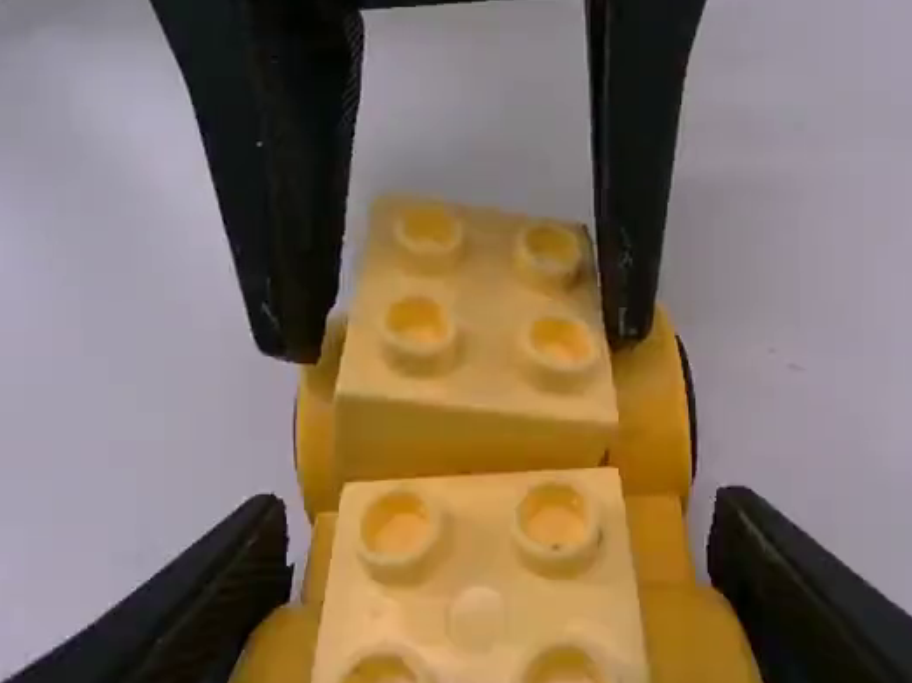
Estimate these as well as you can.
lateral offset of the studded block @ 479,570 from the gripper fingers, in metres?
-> Left: 0.003 m.
